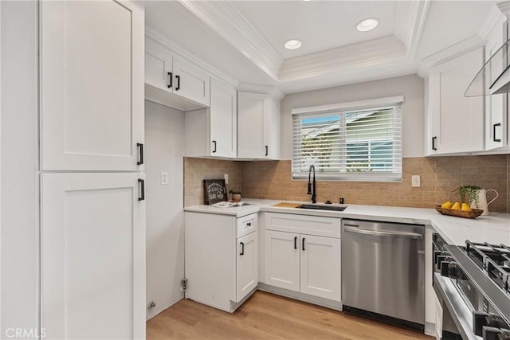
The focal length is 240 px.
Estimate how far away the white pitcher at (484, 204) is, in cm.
199.2
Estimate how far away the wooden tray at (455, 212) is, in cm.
191.3
